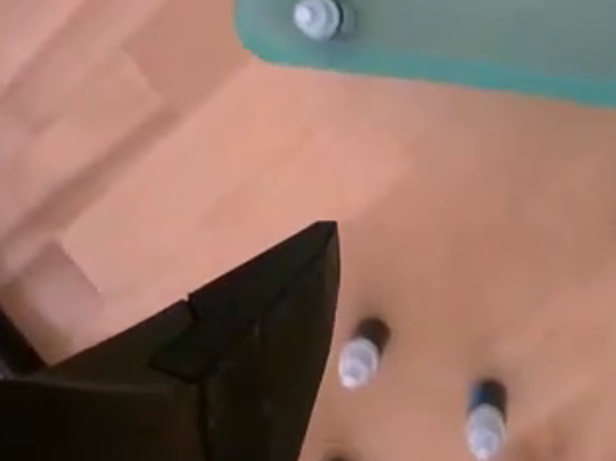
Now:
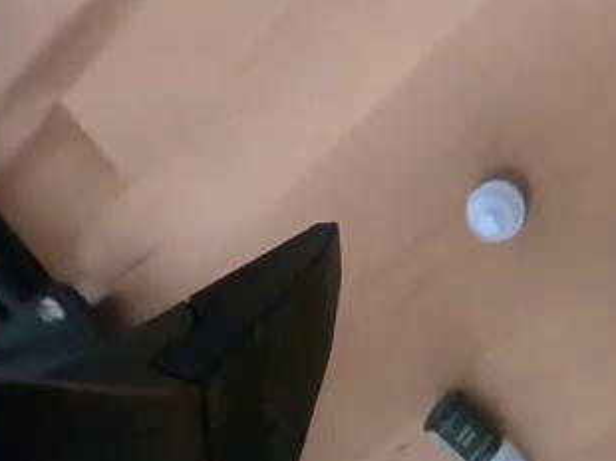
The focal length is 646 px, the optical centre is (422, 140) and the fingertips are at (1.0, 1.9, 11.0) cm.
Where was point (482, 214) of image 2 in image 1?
[348, 366]
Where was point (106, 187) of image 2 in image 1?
[88, 301]
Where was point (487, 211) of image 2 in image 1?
[351, 364]
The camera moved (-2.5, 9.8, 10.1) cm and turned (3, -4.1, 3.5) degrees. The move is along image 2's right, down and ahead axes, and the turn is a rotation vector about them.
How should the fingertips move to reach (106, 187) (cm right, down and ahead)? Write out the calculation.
Match in image 1: (88, 301)
Lens distortion: small
Corrected for the turn = (88, 301) rotated by (-3, 4.1, -3.5) degrees = (151, 350)
Parallax in y = 350 - 187 = 163 px
Pixels from centre = 350 - 140 = 210 px
Depth = (focal length · move down - pixels from centre · move ahead) / parallax = (646 · 9.8 - 210 · 10.1) / 163 = (6330.8 - 2121) / 163 = 4209.8 / 163 = 25.8 cm
Right of the camera ≈ -12.8 cm
Down from the camera ≈ 1.9 cm
Offset = (right, down, depth) - fingertips = (-12.8, 1.9, 25.8) - (1.0, 1.9, 11.0) = (-13.8, 0.0, 14.8) cm
Between the fingers? no
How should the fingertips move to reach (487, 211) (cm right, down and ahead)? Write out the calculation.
Match in image 1: (351, 364)
Lens distortion: small
Corrected for the turn = (351, 364) rotated by (-3, 4.1, -3.5) degrees = (412, 404)
Parallax in y = 404 - 211 = 193 px
Pixels from centre = 404 - 140 = 264 px
Depth = (focal length · move down - pixels from centre · move ahead) / parallax = (646 · 9.8 - 264 · 10.1) / 193 = (6330.8 - 2666.4) / 193 = 3664.4 / 193 = 19.0 cm
Right of the camera = (x - centre x) · depth / focal length = (487 - 422) · 19.0 / 646 = 1.9 cm
Down from the camera = (y - centre y) · depth / focal length = (211 - 140) · 19.0 / 646 = 2.1 cm
Offset = (right, down, depth) - fingertips = (1.9, 2.1, 19.0) - (1.0, 1.9, 11.0) = (0.9, 0.2, 8.0) cm
Between the fingers? no
